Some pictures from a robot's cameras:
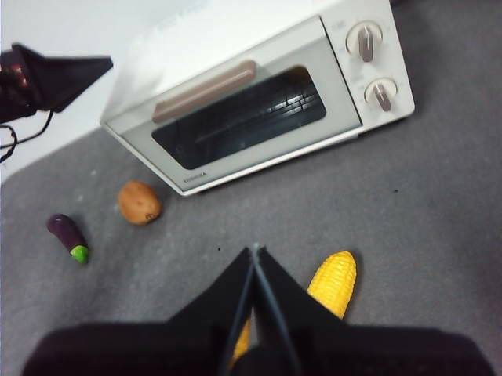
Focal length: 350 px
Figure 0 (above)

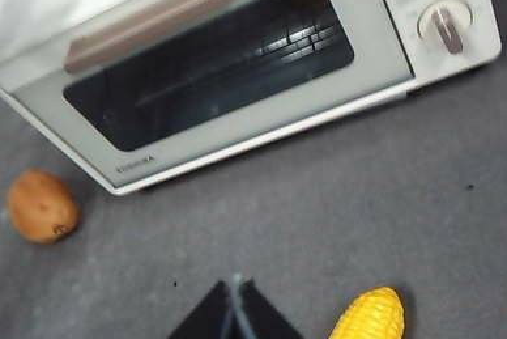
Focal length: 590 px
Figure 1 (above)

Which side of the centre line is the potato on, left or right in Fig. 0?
left
